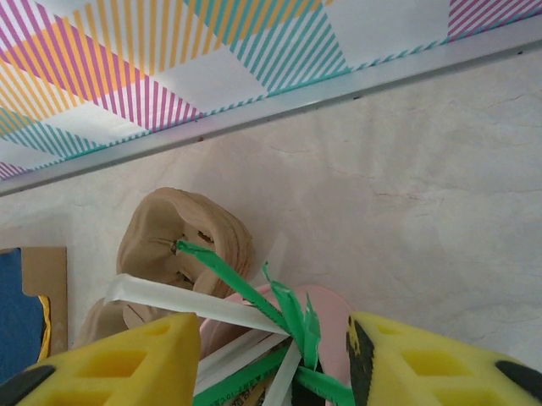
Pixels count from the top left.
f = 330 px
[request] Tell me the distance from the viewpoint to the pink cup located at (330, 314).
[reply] The pink cup located at (330, 314) sits 26.7 centimetres from the camera.
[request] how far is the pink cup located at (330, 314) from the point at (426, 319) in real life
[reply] As the crow flies, the point at (426, 319) to the pink cup located at (330, 314) is 7.6 centimetres.
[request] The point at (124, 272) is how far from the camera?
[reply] The point at (124, 272) sits 29.5 centimetres from the camera.
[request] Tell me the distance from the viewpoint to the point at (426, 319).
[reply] From the lens, the point at (426, 319) is about 26.2 centimetres away.
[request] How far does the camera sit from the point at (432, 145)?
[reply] The distance between the lens and the point at (432, 145) is 27.9 centimetres.
